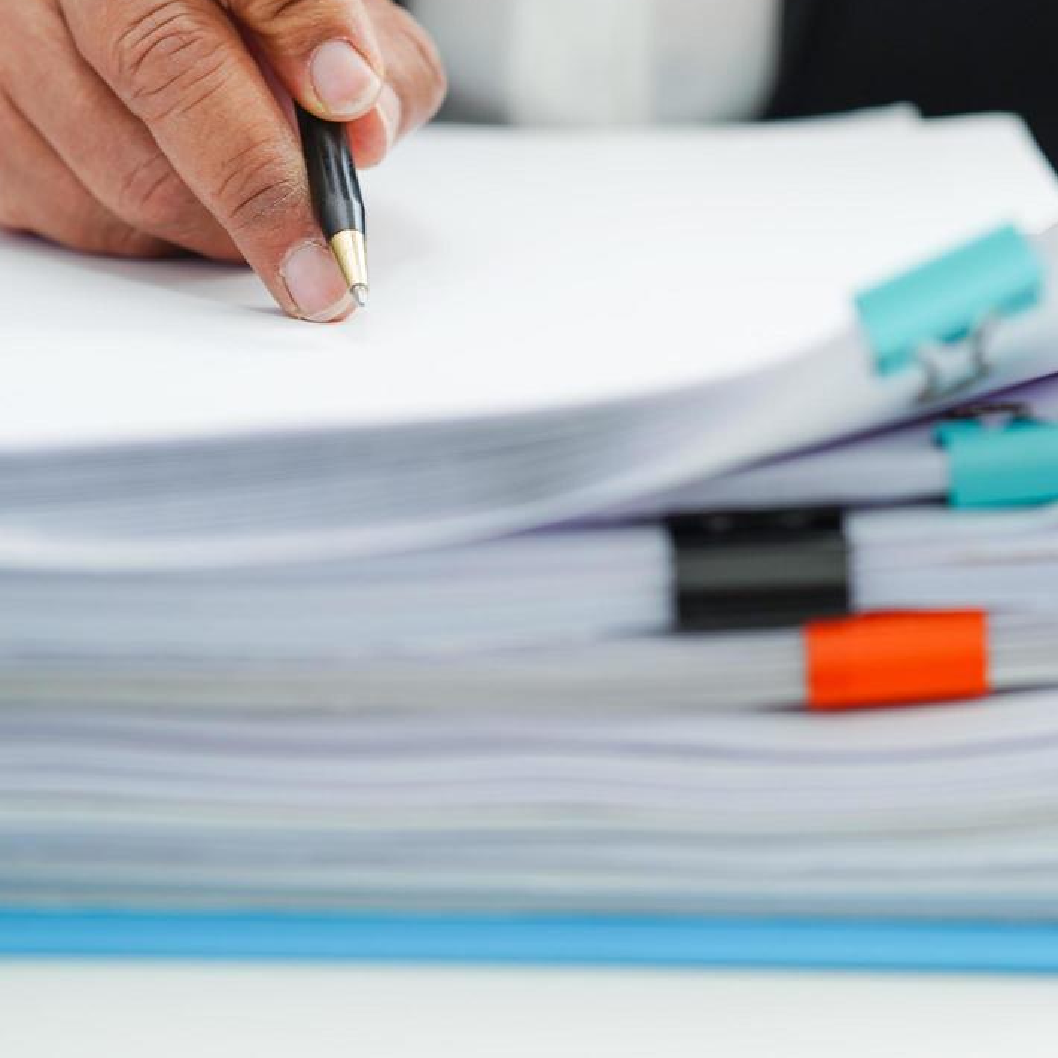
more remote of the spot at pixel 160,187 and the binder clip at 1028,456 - the spot at pixel 160,187
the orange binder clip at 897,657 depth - 41.4 centimetres
